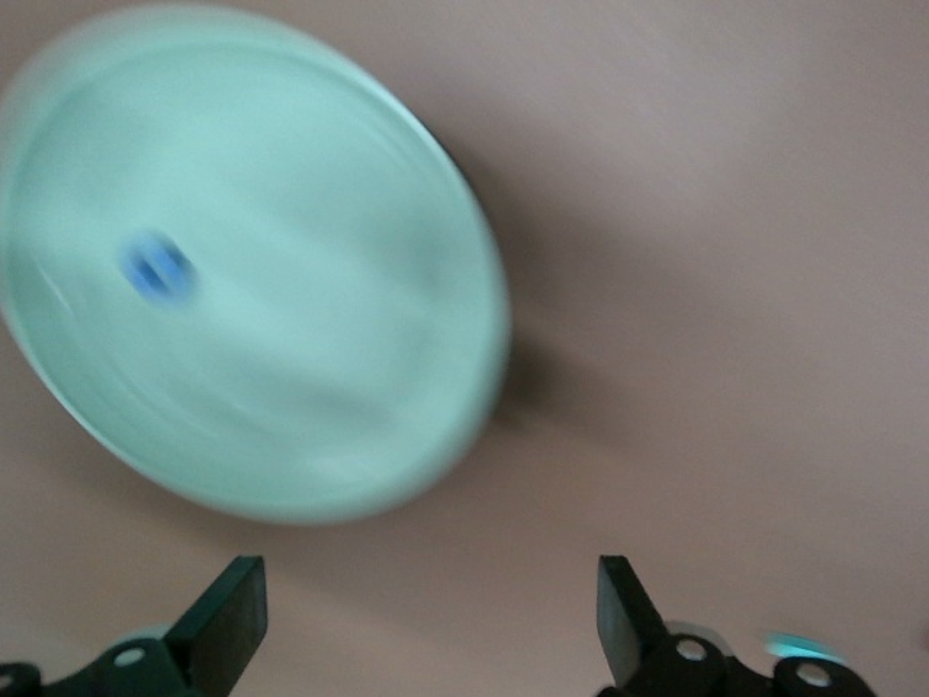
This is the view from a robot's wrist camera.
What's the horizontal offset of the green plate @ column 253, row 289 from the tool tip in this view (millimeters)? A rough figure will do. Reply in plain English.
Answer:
Just about 82 millimeters left.
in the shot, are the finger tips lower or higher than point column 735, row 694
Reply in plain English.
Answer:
The finger tips are higher in the shot.
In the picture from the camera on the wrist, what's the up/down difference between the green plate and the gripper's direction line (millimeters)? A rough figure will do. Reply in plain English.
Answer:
It's 83 millimeters up.
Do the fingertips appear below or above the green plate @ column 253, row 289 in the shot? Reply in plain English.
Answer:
In the shot, the fingertips are below the green plate @ column 253, row 289.
